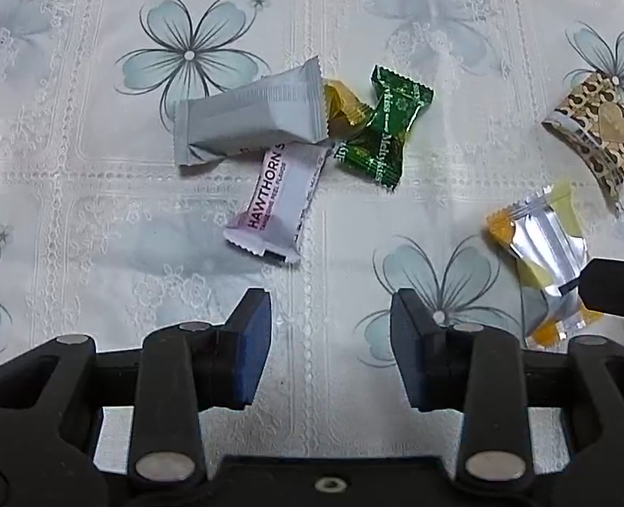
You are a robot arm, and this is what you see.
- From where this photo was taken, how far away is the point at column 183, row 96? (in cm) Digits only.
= 28
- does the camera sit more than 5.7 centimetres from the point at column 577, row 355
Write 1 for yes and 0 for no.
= 1
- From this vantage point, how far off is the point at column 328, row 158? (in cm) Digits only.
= 28
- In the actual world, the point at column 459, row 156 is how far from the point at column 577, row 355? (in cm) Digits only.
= 20
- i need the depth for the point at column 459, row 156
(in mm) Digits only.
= 281
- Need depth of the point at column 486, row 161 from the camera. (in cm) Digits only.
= 28
